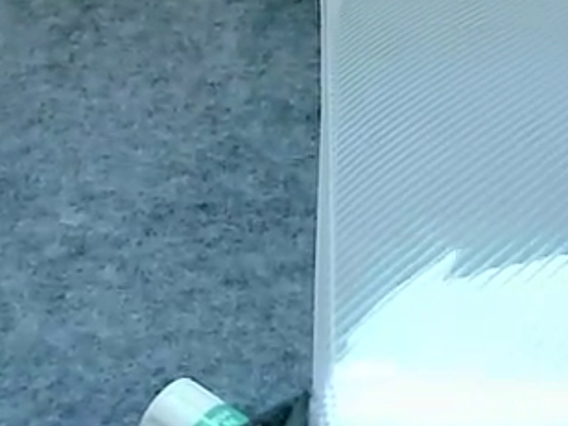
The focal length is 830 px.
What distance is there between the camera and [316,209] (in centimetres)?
23.6

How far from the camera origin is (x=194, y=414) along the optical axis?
7.51 inches

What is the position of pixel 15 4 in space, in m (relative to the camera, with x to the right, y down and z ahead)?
(-0.090, -0.069, 0.297)

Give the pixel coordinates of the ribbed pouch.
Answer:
(561, 128)

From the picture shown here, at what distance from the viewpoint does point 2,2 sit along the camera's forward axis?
29.9cm

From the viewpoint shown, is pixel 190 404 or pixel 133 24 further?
pixel 133 24

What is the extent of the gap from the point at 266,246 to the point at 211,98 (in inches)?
2.24

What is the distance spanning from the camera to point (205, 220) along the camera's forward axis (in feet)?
0.784

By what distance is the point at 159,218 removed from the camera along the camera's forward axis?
0.241 meters

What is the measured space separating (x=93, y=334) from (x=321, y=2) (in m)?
0.121

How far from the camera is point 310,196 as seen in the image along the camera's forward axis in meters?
0.239

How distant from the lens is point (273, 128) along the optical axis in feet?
0.831

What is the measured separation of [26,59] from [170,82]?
0.050 meters

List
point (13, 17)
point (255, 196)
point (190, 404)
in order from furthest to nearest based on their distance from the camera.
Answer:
point (13, 17) > point (255, 196) > point (190, 404)

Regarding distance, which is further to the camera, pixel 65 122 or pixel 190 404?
pixel 65 122

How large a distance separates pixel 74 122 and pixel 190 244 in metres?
0.061

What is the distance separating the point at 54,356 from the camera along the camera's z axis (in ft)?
0.728

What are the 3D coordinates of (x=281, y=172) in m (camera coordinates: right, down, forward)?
(-0.001, -0.012, 0.244)
